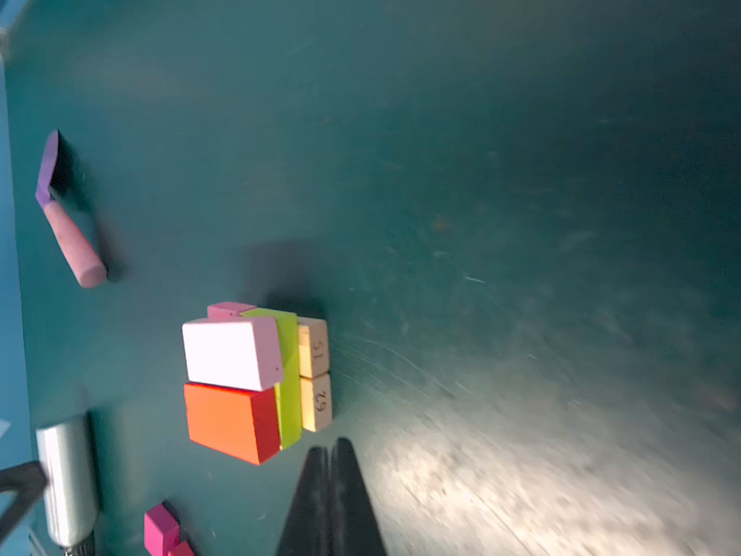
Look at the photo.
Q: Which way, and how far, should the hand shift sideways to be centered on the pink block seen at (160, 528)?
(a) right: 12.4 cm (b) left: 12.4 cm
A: b
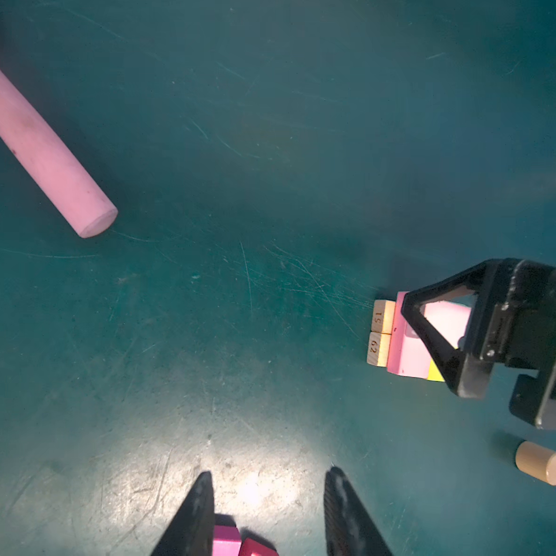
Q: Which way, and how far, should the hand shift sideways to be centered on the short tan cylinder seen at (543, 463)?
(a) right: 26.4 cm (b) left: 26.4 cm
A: a
